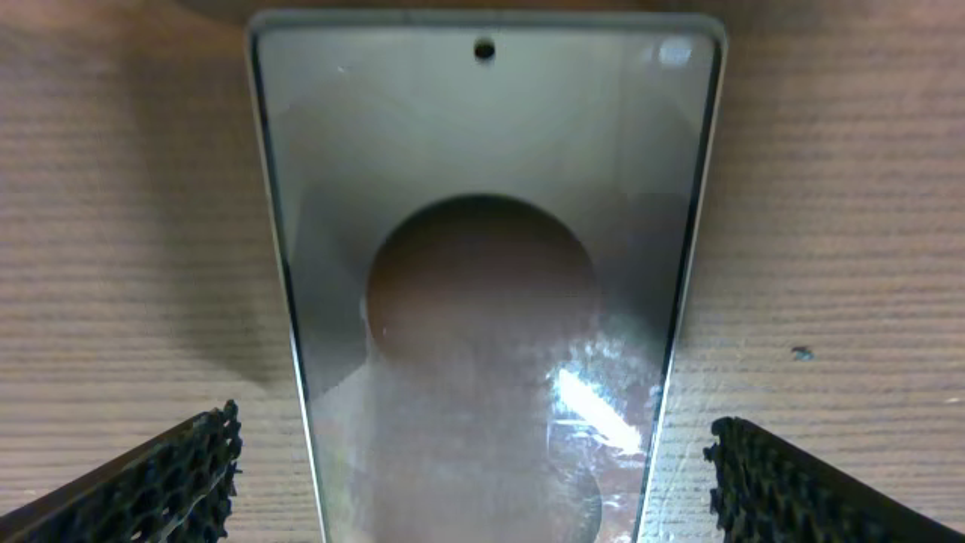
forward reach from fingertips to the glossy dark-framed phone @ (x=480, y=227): 0.021 m
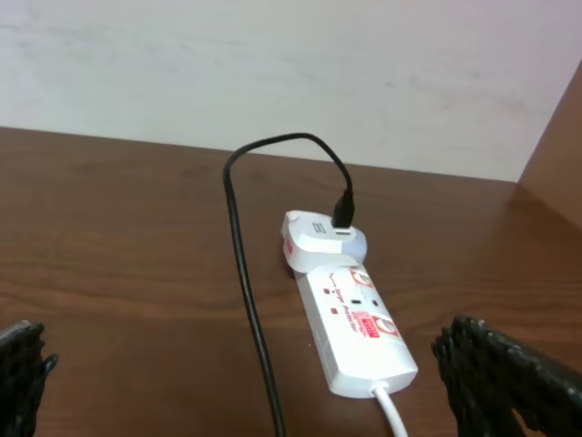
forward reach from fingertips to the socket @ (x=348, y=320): 0.169 m
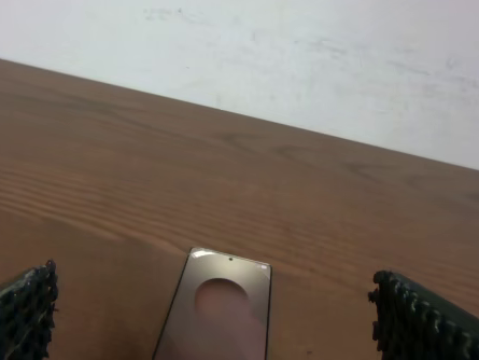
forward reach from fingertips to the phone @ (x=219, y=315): 0.125 m
